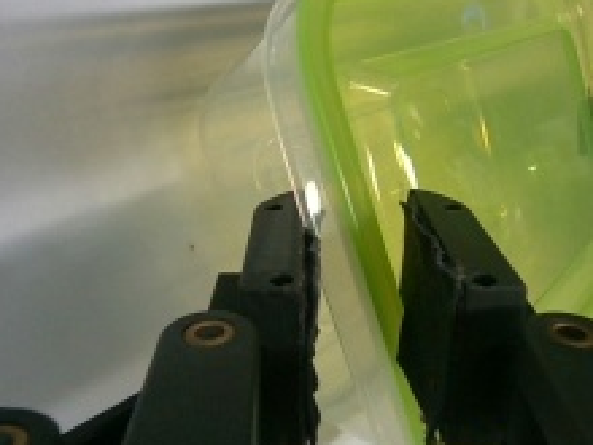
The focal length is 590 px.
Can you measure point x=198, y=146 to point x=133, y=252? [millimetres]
33
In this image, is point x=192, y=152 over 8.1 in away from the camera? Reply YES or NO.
NO
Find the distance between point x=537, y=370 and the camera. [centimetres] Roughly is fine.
6
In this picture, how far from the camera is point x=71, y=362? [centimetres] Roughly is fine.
11
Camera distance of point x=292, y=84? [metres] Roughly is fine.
0.09
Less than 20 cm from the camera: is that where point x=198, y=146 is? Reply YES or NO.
YES
